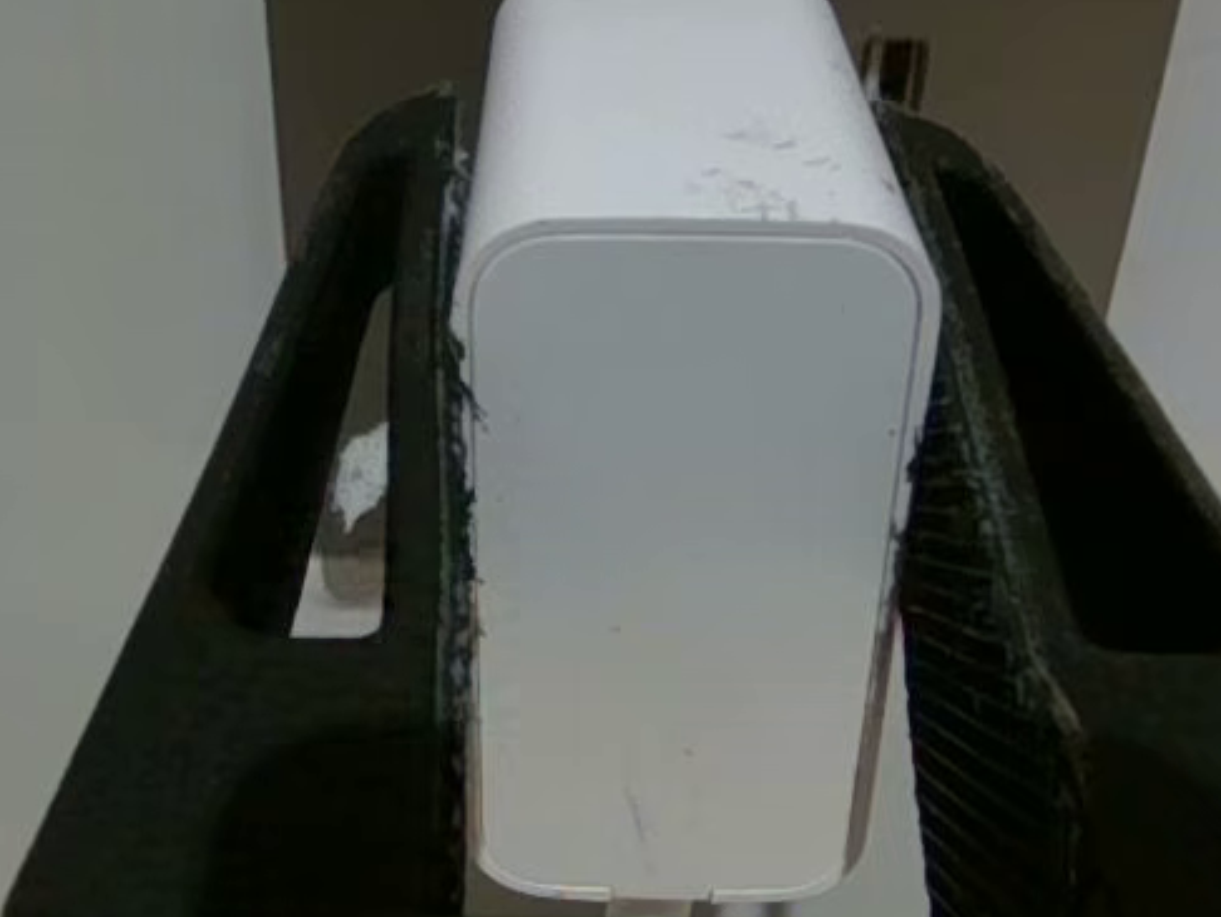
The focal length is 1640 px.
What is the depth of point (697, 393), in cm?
9.9
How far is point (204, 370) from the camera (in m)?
0.20
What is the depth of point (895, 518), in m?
0.10
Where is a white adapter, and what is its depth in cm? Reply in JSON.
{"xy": [692, 292], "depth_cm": 9.6}
